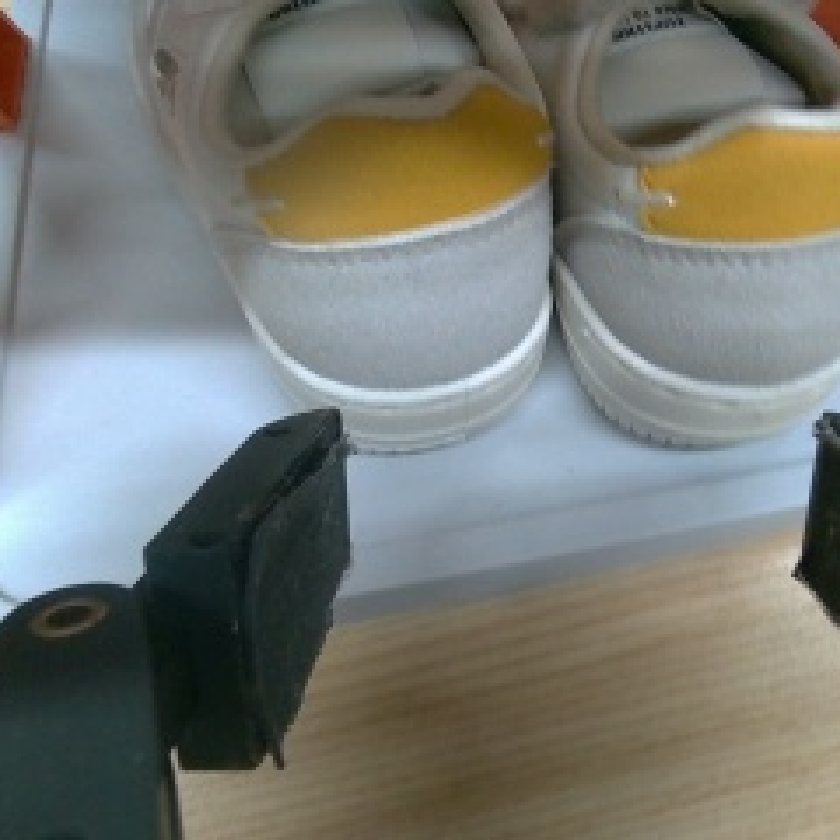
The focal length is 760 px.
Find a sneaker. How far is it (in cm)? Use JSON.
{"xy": [351, 120], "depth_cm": 10.7}
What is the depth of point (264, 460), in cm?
8.2
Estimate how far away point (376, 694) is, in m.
0.14
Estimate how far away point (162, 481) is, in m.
0.15
